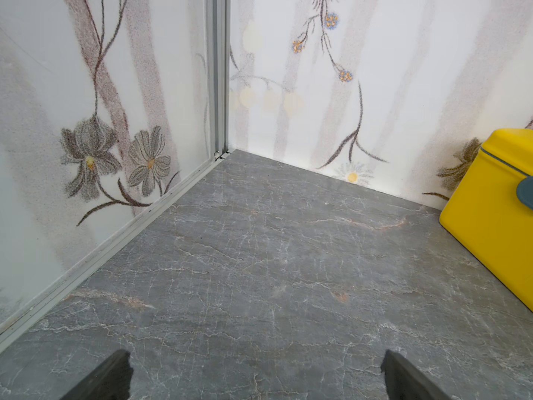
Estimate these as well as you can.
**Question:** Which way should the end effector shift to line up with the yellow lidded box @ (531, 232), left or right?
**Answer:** From what I can see, right.

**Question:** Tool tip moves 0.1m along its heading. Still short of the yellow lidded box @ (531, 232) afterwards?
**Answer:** Yes

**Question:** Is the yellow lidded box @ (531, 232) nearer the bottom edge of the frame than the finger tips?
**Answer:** No.

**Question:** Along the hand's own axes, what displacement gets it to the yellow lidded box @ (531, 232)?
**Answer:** Move 0.333m to the right, 0.060m down and 0.202m forward.

